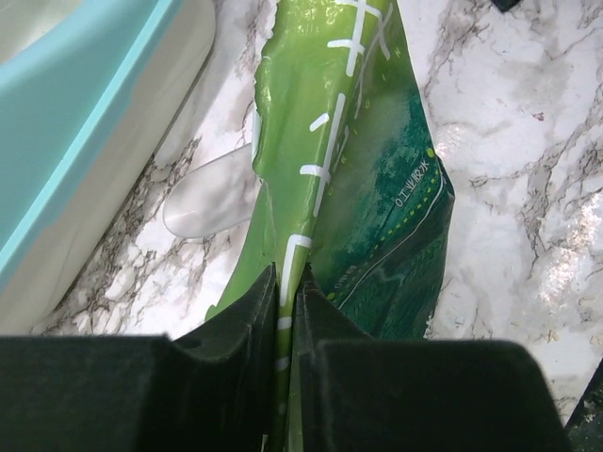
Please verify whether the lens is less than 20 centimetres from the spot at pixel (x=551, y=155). no
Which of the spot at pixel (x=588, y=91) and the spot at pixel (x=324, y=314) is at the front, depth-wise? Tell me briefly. That's the spot at pixel (x=324, y=314).
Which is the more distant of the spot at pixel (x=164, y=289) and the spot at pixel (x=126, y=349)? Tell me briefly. That's the spot at pixel (x=164, y=289).
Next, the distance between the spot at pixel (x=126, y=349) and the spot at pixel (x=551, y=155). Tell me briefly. ~32.4 centimetres
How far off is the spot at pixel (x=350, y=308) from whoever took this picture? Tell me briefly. Depth: 18.0 centimetres.
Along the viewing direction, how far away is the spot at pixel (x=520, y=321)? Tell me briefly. 26.0 centimetres from the camera.
